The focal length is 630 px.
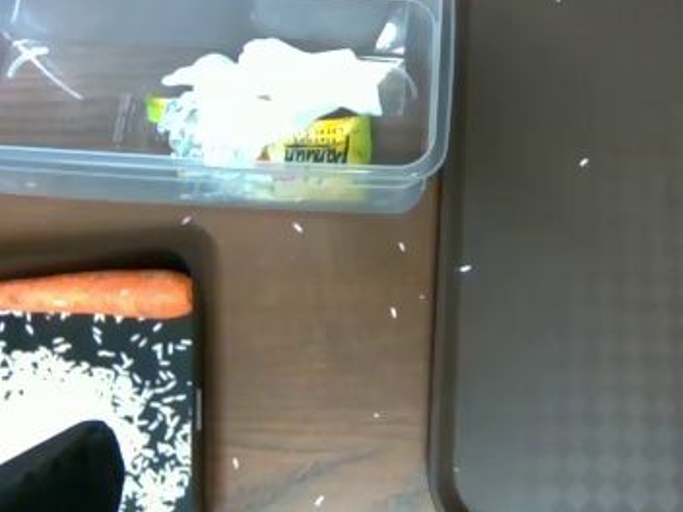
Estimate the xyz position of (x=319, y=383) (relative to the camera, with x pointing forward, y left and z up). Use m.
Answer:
(0.389, 0.012, -0.076)

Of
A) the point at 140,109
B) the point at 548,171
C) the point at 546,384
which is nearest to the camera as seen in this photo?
the point at 546,384

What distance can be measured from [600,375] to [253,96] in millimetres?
269

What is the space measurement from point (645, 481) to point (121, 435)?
30.2cm

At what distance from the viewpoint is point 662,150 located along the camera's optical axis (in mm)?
394

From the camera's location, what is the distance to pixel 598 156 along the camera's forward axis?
0.398 meters

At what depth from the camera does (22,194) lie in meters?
0.435

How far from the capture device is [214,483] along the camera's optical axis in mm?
383

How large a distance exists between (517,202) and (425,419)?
0.484 ft

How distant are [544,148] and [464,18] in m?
0.110

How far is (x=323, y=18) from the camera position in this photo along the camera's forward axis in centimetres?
40.3

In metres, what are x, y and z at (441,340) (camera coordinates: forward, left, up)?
(0.382, -0.062, -0.051)

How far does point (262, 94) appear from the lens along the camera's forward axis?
0.388 metres

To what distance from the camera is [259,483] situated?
380 mm

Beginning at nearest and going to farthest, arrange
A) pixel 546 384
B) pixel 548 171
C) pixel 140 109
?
pixel 546 384, pixel 548 171, pixel 140 109

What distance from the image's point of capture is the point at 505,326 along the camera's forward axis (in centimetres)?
38.1

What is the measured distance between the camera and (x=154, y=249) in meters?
0.419

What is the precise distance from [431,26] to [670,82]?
0.178 metres

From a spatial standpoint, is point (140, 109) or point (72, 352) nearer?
point (72, 352)

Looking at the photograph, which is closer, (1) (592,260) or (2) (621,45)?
(1) (592,260)

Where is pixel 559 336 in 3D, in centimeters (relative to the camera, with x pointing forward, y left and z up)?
(37.6, -13.4, -5.0)

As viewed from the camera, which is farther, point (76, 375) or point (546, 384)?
point (76, 375)

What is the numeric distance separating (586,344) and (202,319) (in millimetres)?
237
